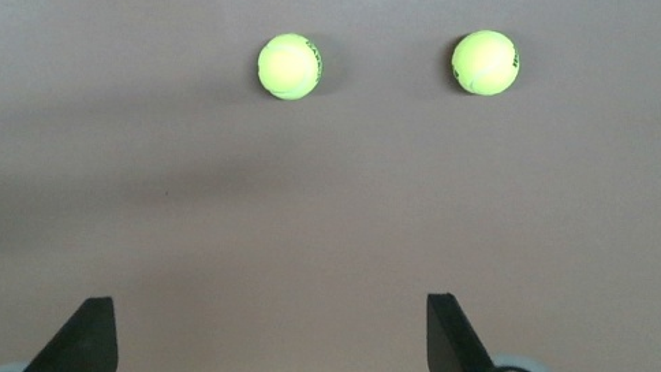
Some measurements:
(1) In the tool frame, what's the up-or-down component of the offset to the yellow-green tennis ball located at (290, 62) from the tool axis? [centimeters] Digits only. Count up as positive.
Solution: 6.6
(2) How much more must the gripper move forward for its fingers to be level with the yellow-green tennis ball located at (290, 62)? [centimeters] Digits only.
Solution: 37.4
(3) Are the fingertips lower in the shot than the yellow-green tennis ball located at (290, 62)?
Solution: yes
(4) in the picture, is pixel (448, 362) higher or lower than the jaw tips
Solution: lower
